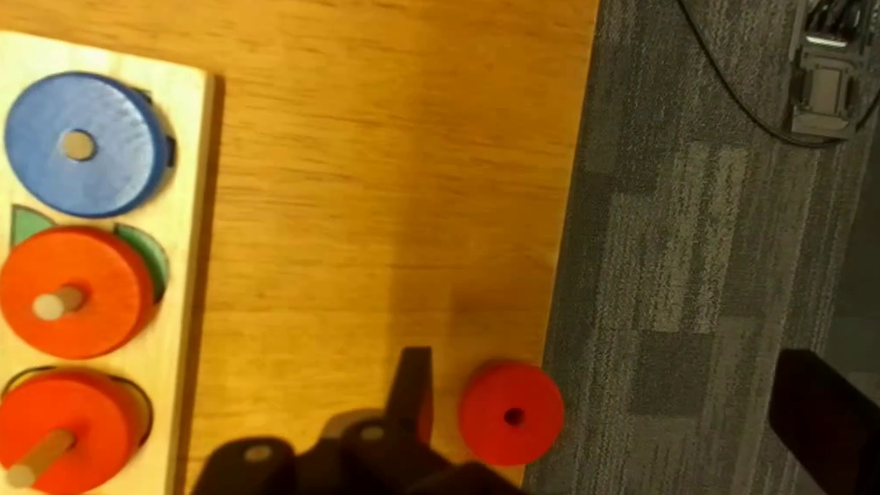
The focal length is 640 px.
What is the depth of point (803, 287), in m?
1.240
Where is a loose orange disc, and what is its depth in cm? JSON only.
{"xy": [511, 414], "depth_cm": 21.9}
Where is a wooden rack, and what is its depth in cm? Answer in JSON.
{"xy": [199, 143], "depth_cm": 18.0}
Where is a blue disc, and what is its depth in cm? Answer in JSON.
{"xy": [122, 156], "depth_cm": 16.8}
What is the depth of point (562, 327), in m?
1.165
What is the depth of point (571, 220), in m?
1.127
